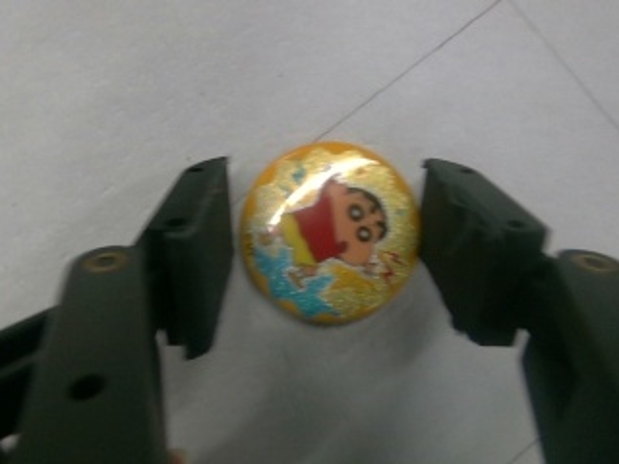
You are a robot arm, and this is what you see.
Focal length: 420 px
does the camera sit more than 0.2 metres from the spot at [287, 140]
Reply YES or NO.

NO

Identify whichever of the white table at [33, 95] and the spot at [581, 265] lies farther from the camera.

white table at [33, 95]

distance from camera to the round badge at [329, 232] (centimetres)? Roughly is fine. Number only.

10

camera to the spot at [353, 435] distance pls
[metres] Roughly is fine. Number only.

0.10

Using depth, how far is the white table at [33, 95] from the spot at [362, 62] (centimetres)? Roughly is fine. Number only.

9

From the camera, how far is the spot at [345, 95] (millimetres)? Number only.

109

